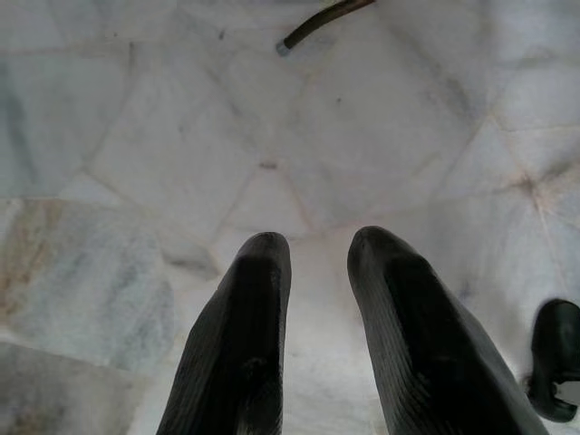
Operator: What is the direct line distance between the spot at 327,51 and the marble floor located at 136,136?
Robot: 17.7 inches.
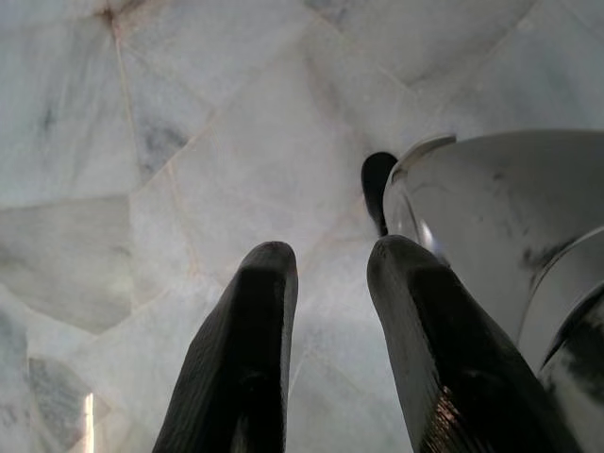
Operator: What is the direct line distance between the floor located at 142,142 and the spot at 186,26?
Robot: 8.4 inches.
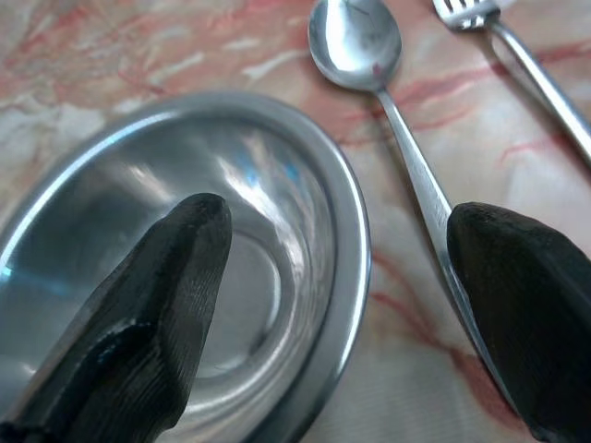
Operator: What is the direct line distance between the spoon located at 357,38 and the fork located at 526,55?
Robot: 2.6 inches.
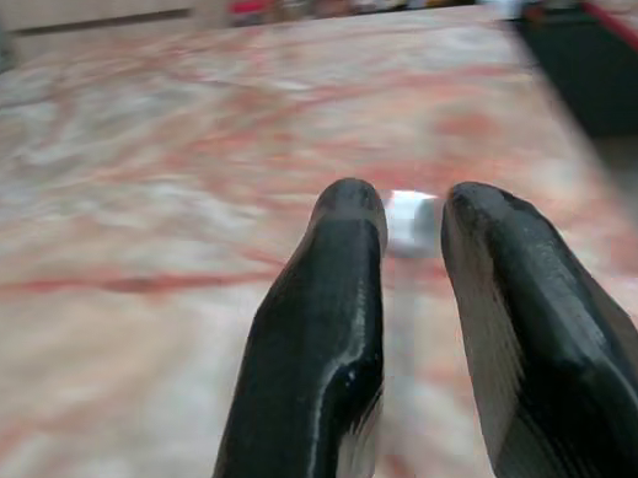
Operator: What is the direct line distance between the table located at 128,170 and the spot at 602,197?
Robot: 17.1 inches.
